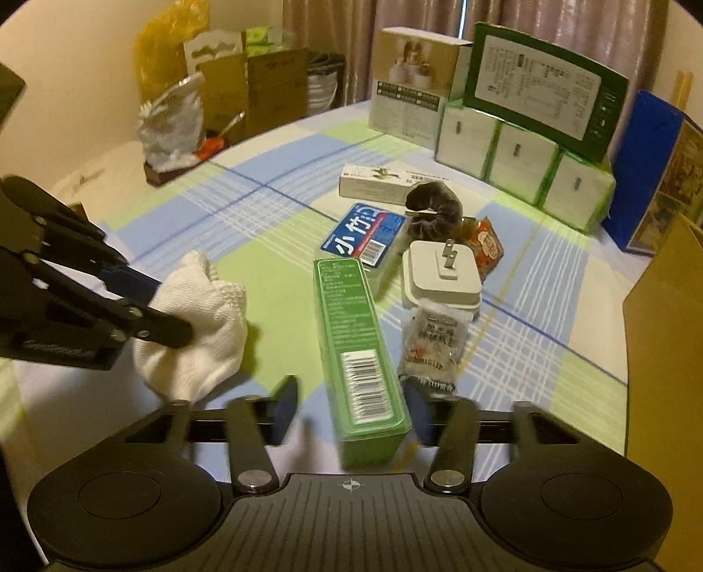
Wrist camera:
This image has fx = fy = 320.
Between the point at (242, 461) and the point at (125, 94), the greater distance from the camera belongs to the point at (125, 94).
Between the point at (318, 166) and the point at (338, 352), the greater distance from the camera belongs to the point at (318, 166).
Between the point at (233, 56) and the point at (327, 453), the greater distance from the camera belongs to the point at (233, 56).
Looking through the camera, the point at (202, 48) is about 0.974 meters away.
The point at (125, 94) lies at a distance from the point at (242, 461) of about 1.747 meters.
